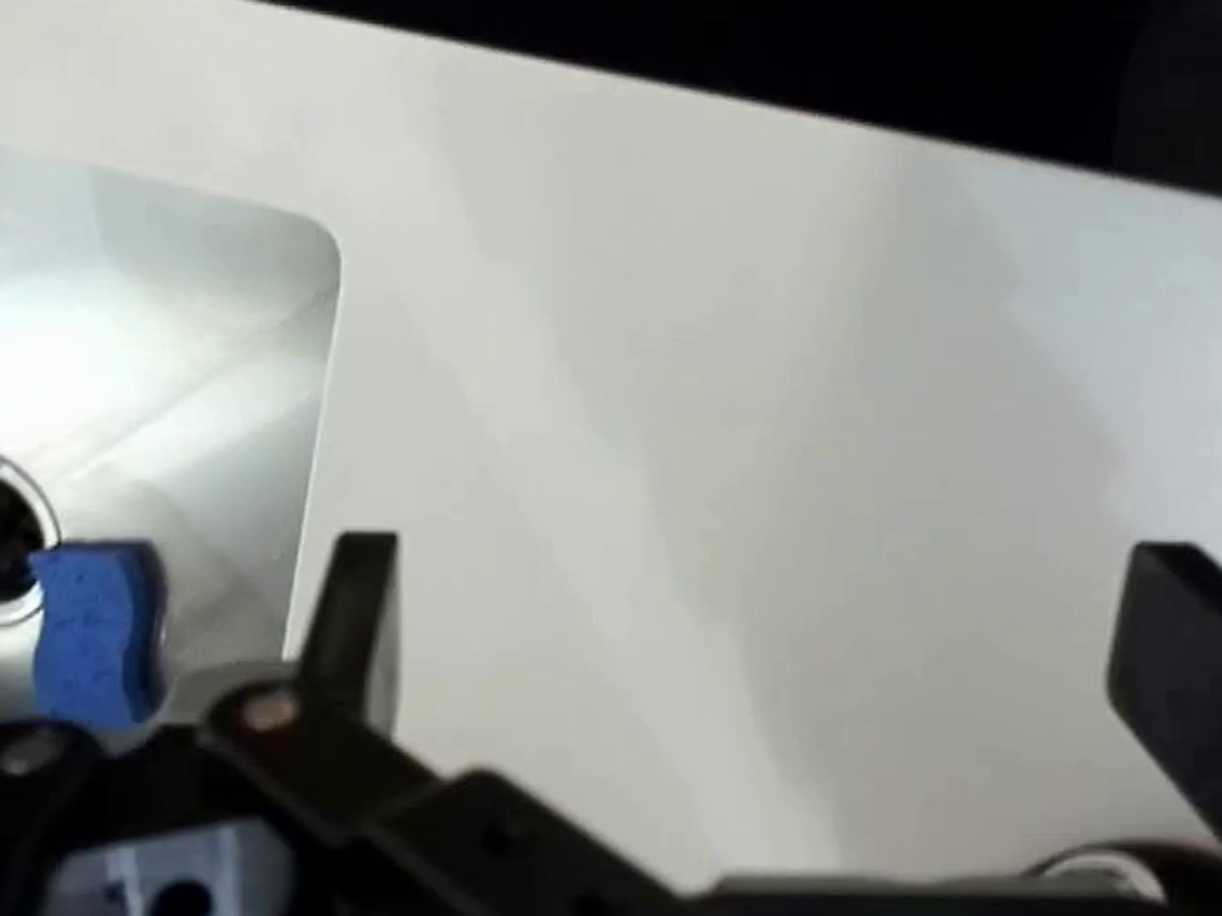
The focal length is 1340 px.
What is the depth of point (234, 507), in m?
0.79
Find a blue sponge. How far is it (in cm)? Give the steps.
Location: (102, 585)
Opposite edges: (40, 636), (155, 636)
Span in pixels = 155 - 40 = 115 px
Physical span ≈ 7.2 cm
Depth = focal length * physical span / span in pixels = 1340 * 7.2 / 115 = 83.9 cm
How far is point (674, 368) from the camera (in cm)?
53.1
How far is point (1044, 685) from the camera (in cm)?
52.2
